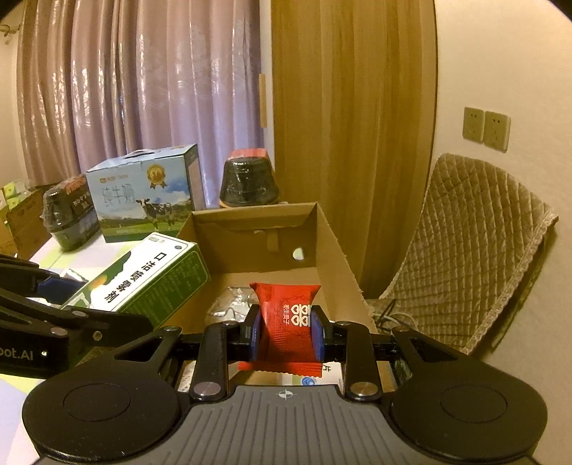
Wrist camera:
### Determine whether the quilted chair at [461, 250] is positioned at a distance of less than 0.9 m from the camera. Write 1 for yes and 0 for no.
1

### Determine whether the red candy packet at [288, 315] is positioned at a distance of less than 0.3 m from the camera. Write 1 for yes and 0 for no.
1

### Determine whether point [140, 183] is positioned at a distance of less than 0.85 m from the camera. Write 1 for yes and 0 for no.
1

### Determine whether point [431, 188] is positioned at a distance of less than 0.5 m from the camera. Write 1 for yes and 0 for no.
0

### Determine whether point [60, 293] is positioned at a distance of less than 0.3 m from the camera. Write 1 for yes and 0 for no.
1

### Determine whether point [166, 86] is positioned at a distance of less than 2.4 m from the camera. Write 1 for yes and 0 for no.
1

